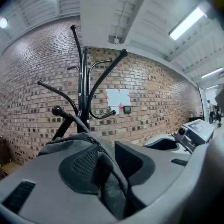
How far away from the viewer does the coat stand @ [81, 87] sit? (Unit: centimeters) 22.4
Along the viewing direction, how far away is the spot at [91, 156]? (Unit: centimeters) 7.8
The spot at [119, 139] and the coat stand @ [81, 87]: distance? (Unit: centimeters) 69.9
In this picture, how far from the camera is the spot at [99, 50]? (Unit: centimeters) 80.5
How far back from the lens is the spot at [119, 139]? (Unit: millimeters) 742
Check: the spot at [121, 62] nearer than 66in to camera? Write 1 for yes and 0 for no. 1
